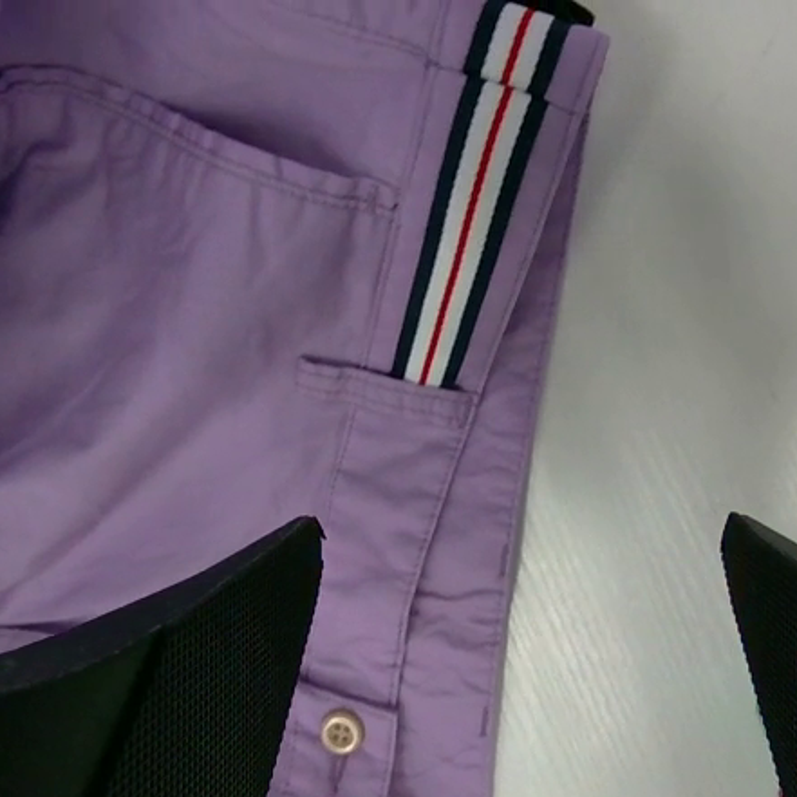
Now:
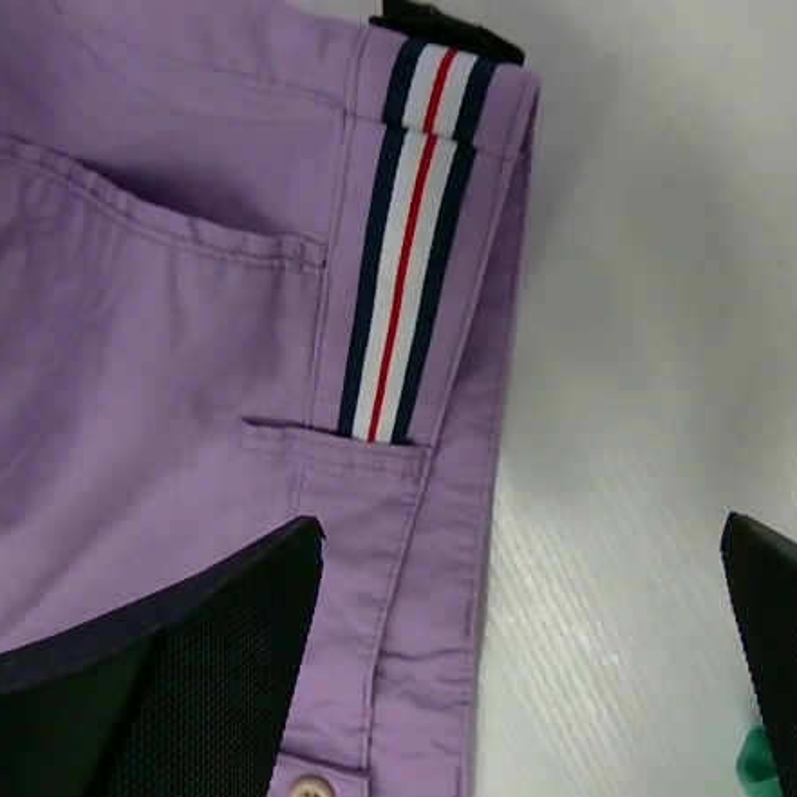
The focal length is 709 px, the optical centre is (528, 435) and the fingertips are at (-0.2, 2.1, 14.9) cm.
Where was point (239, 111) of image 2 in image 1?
[328, 57]
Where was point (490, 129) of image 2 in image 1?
[562, 84]
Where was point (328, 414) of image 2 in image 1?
[383, 356]
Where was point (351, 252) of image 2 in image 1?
[422, 197]
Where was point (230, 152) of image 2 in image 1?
[314, 98]
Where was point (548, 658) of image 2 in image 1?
[577, 604]
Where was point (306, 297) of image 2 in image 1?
[375, 239]
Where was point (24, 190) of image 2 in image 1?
[107, 131]
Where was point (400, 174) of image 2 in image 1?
[475, 123]
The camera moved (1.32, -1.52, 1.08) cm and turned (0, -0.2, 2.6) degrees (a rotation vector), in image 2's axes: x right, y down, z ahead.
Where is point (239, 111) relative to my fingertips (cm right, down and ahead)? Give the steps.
Match in image 1: (328, 57)
Lens distortion: small
With the camera's turn undone = (328, 57) rotated by (0, 0.2, -2.6) degrees = (314, 67)
Disparity in x = 314 - 239 = 75 px
Pixels from centre = 314 - 528 = -214 px
Depth = (focal length * move right - pixels from centre * move ahead) / disparity = (709 * 1.32 - (-214) * 1.08) / 75 = (935.88 - (-231.12)) / 75 = 1167 / 75 = 15.6 cm
Right of the camera = (x - centre x) * depth / focal length = (239 - 528) * 15.6 / 709 = -6.4 cm
Down from the camera = (y - centre y) * depth / focal length = (111 - 435) * 15.6 / 709 = -7.1 cm
Offset = (right, down, depth) - fingertips = (-6.4, -7.1, 15.6) - (-0.2, 2.1, 14.9) = (-6.2, -9.2, 0.7) cm
If I closed now, would that point be between the fingertips? no
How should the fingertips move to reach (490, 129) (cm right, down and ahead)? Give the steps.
Match in image 1: (562, 84)
Lens distortion: small
With the camera's turn undone = (562, 84) rotated by (0, 0.2, -2.6) degrees = (549, 83)
Disparity in x = 549 - 490 = 59 px
Pixels from centre = 549 - 528 = 21 px
Depth = (focal length * move right - pixels from centre * move ahead) / disparity = (709 * 1.32 - 21 * 1.08) / 59 = (935.88 - 22.68) / 59 = 913.2 / 59 = 15.5 cm
Right of the camera = (x - centre x) * depth / focal length = (490 - 528) * 15.5 / 709 = -0.8 cm
Down from the camera = (y - centre y) * depth / focal length = (129 - 435) * 15.5 / 709 = -6.7 cm
Offset = (right, down, depth) - fingertips = (-0.8, -6.7, 15.5) - (-0.2, 2.1, 14.9) = (-0.6, -8.8, 0.6) cm
If I closed now, would that point be between the fingertips? no
